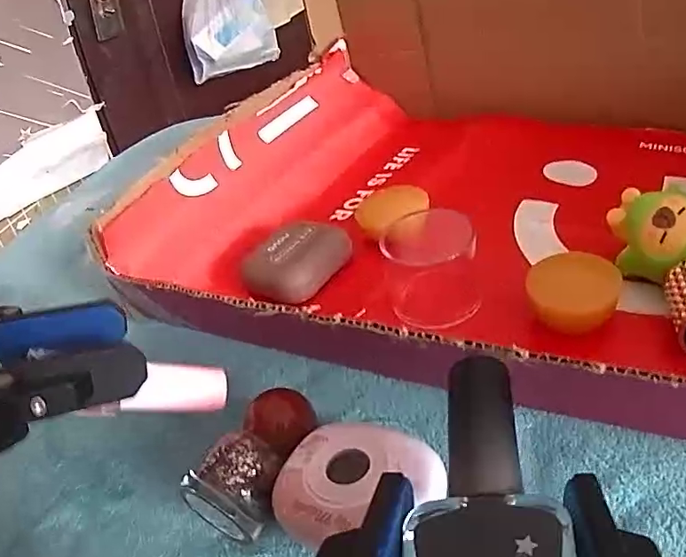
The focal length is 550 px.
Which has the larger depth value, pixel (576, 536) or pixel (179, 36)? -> pixel (179, 36)
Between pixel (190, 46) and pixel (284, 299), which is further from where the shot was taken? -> pixel (190, 46)
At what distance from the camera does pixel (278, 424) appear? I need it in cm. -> 18.2
